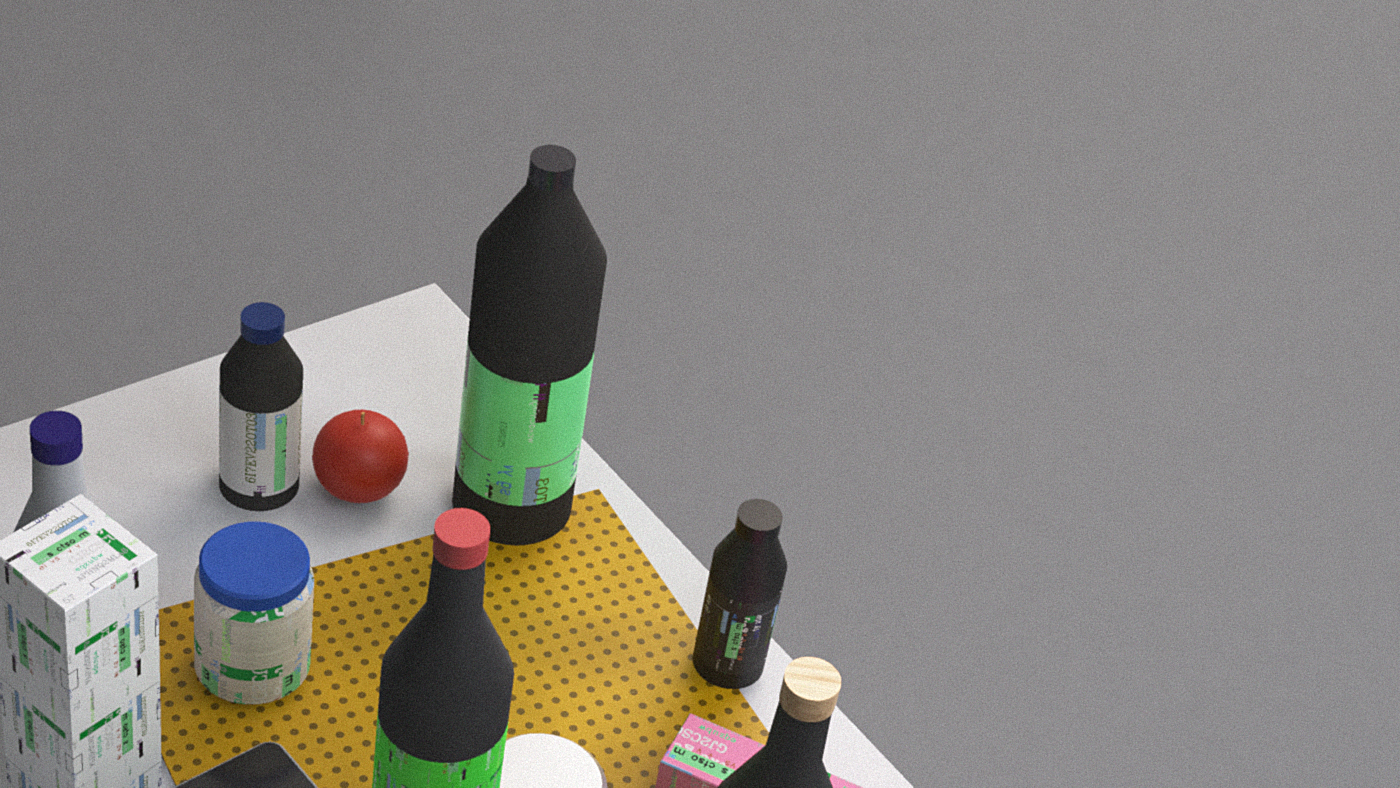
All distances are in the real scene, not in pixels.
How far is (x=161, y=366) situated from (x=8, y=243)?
323mm

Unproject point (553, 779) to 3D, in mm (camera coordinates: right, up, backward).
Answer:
(-93, -244, -1470)

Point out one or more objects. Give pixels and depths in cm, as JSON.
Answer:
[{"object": "box", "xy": [79, 653], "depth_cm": 132.6}]

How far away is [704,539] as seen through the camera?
286.3cm

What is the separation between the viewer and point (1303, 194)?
363.3 cm

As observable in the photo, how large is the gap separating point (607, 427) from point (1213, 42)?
4.984 ft

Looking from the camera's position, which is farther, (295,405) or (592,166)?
(592,166)

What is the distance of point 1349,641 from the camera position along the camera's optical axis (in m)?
2.887

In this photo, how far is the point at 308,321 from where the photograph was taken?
10.072ft

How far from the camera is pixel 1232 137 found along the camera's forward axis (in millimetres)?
3729

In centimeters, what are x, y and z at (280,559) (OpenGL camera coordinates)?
(-26.9, -10.6, -148.6)

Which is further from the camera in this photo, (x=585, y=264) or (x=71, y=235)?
(x=71, y=235)

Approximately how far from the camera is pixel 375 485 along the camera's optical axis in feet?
5.425

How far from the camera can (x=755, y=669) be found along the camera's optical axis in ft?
5.224

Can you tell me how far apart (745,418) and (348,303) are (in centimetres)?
55.6

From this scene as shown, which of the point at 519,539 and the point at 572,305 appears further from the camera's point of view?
the point at 519,539

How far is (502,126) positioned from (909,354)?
28.82 inches

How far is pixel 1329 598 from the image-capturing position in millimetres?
2941
